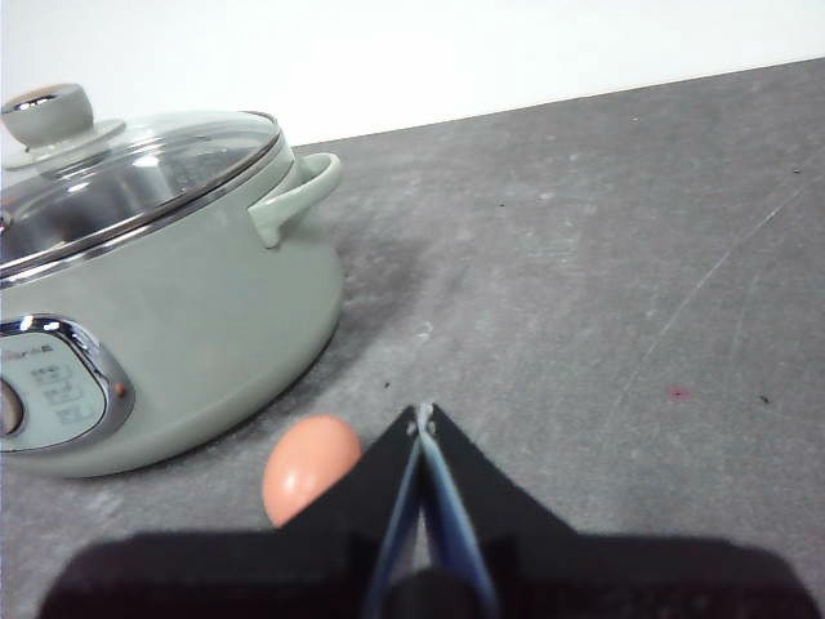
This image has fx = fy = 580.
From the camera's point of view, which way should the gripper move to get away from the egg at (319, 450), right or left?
Right
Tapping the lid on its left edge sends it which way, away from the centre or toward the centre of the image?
Toward the centre
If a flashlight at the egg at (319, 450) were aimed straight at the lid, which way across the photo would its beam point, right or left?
Left
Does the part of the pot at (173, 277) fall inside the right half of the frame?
No
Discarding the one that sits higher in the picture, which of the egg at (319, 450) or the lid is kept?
The egg
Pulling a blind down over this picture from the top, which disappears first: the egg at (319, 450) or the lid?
The lid
